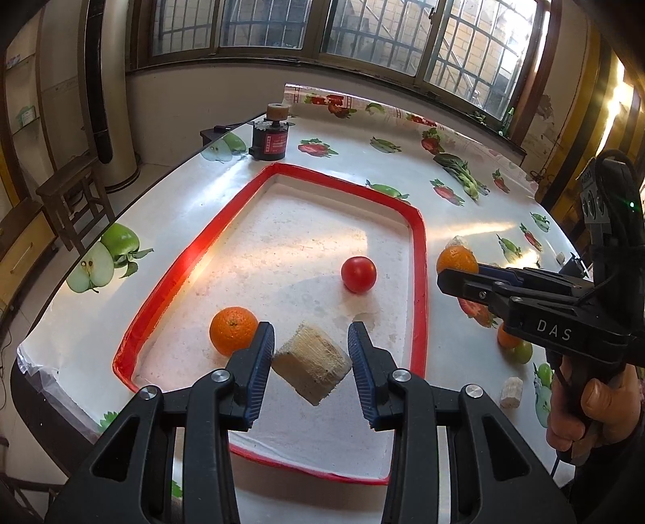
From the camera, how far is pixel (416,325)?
Approximately 0.20 m
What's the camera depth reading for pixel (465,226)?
Approximately 0.35 m
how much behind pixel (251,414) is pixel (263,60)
Approximately 0.96 m
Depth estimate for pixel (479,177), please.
Approximately 0.55 m
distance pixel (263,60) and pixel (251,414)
Approximately 1.55 m
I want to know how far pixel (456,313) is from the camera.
Approximately 0.23 m
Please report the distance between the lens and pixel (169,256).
Approximately 0.22 m
